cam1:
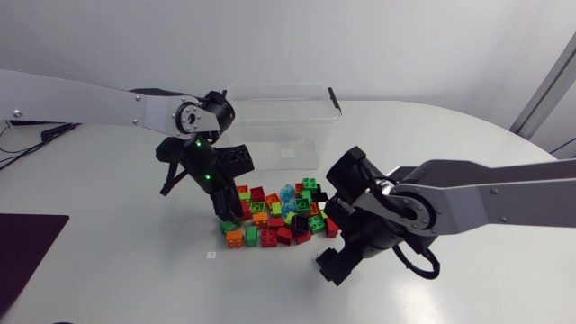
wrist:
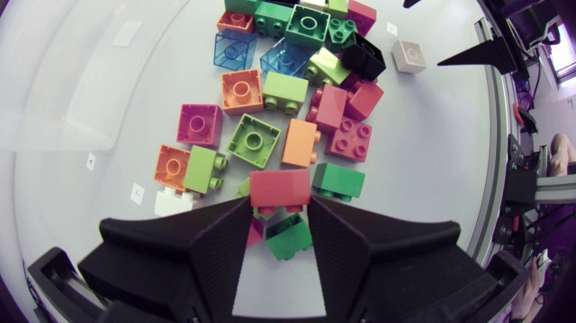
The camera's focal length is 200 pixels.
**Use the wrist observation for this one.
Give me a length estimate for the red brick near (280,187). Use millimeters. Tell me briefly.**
Somewhere around 31 mm.

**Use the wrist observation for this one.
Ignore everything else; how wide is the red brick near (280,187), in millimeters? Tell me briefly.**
Maybe 19 mm.

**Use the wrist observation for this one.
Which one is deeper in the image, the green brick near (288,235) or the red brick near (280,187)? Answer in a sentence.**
The green brick is further away.

